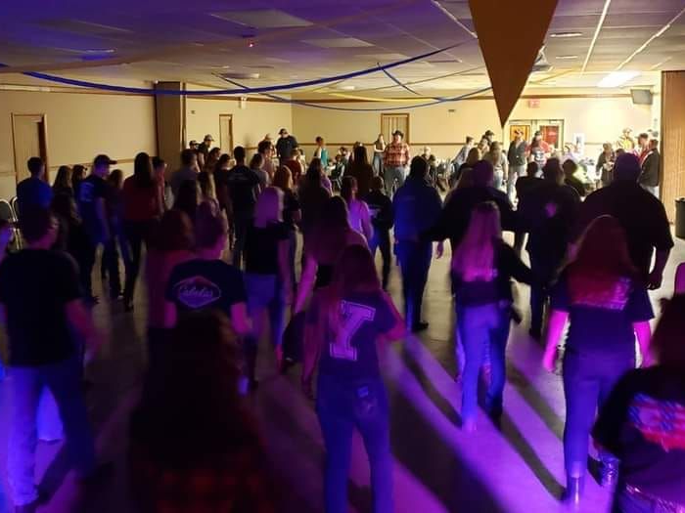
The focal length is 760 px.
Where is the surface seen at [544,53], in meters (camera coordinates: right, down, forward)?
(2.60, -2.62, 9.88)

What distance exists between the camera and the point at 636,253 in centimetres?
523

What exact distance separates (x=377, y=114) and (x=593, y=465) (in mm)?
20775

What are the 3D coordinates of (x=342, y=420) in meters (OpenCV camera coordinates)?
(0.00, 0.63, 2.91)

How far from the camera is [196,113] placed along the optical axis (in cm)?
1746

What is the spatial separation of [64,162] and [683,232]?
10.3m

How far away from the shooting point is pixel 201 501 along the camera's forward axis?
1767mm

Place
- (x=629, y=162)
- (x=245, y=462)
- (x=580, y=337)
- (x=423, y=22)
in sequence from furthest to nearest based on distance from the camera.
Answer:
1. (x=423, y=22)
2. (x=629, y=162)
3. (x=580, y=337)
4. (x=245, y=462)

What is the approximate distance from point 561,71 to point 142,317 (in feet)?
31.5

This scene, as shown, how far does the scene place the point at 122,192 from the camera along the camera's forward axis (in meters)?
7.21

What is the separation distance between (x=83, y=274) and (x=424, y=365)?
11.1 ft

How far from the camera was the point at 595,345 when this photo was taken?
323cm

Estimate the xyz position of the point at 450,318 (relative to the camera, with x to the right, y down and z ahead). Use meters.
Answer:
(1.01, 0.58, 7.12)

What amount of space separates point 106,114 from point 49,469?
11.4 metres

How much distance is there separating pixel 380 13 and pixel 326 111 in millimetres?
18790

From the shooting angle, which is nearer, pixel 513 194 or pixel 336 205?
pixel 336 205

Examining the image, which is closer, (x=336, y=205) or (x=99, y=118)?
(x=336, y=205)

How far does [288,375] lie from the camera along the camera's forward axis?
547cm

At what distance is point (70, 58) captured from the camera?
973 centimetres

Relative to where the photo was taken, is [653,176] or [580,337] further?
[653,176]

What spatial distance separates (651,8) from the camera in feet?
20.1

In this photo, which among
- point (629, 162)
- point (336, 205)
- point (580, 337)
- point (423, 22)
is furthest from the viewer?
point (423, 22)

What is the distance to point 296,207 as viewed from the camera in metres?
6.74
